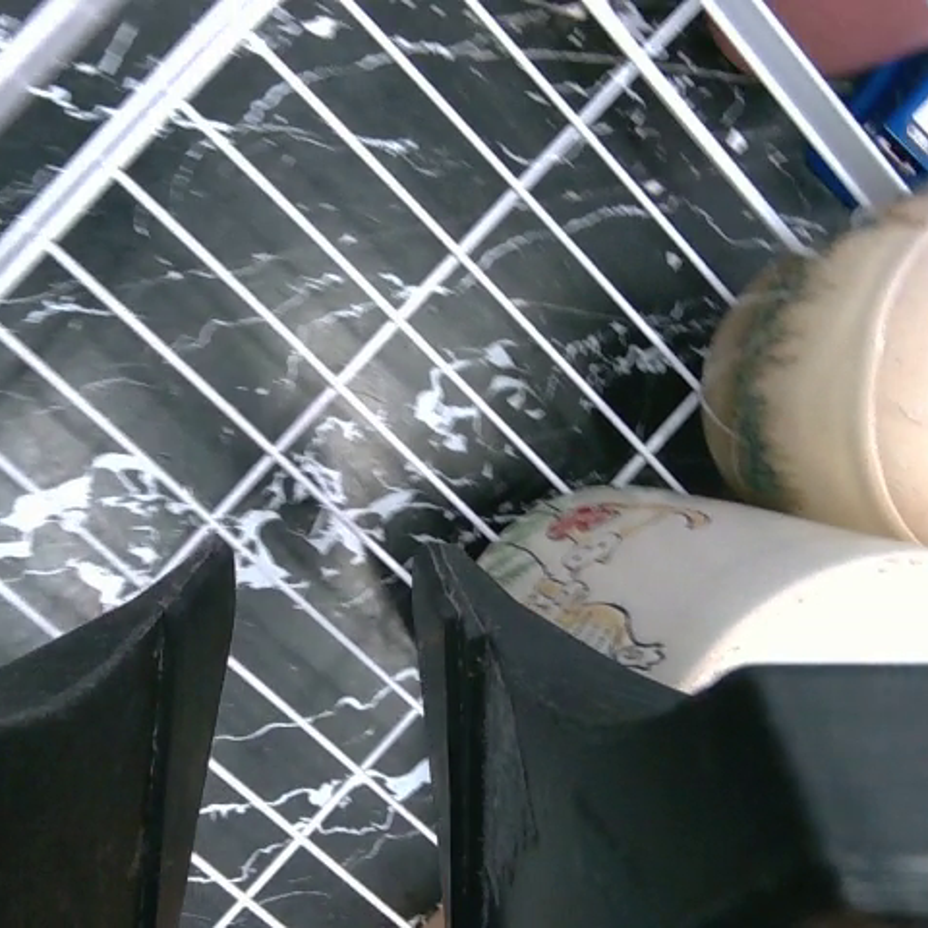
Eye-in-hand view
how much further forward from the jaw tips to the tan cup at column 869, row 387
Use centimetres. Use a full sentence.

The approach depth from the fingertips to the tan cup at column 869, row 387 is about 3.3 centimetres.

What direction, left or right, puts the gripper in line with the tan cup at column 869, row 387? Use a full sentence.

With the gripper as reference, the tan cup at column 869, row 387 sits to the right.

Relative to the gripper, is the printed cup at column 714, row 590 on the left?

nope

